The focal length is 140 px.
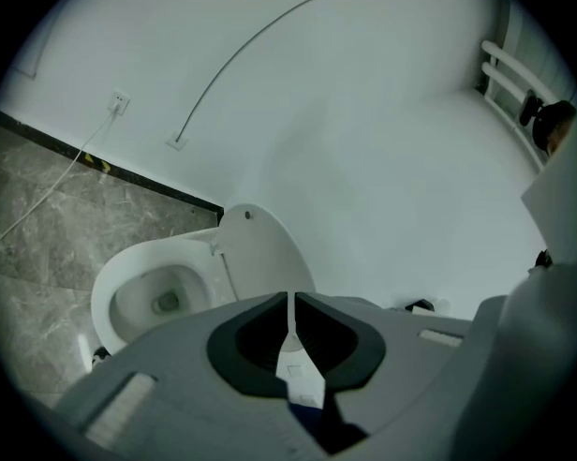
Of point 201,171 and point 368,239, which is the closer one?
point 368,239

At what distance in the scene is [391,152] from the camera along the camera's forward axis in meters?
0.597

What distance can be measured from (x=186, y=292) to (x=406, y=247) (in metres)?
0.967

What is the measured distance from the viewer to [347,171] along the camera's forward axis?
0.707 m

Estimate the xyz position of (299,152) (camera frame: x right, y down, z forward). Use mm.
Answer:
(69, -513, 847)

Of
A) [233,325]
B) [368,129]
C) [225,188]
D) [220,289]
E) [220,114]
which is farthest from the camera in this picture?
[225,188]

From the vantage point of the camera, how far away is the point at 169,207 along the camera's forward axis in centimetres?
77.8

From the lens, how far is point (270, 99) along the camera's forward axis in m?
0.508

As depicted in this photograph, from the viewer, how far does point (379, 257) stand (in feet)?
1.951

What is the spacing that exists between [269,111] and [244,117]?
12.3 cm

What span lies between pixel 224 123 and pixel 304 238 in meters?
0.735

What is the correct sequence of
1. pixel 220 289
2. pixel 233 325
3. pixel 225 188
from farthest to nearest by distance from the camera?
pixel 225 188 → pixel 220 289 → pixel 233 325

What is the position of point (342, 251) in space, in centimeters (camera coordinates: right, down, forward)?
(27.3, 10.8, 68.6)

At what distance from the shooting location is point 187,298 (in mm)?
474

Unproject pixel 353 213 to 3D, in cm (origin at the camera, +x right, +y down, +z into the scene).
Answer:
(33.3, -8.8, 67.8)

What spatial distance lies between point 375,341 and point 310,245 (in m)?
0.738

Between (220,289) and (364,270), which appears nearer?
(220,289)

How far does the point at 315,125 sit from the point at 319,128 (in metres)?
0.048

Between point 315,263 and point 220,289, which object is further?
point 315,263

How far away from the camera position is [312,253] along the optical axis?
0.760 metres

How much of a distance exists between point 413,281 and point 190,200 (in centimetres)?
144.3

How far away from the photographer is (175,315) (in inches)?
18.40

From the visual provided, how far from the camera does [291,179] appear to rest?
865mm
